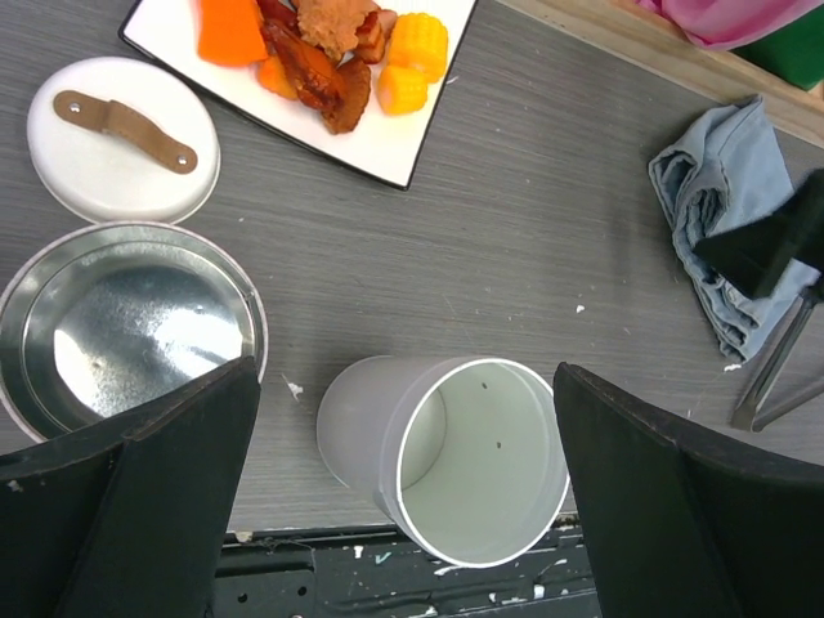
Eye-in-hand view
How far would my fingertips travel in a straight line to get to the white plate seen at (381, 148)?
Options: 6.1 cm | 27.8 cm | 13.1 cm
27.8 cm

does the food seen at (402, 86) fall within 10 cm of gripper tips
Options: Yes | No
No

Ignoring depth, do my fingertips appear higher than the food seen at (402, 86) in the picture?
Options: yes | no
no

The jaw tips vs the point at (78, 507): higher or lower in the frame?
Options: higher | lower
higher

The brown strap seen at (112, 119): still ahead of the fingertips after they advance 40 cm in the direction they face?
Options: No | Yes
No

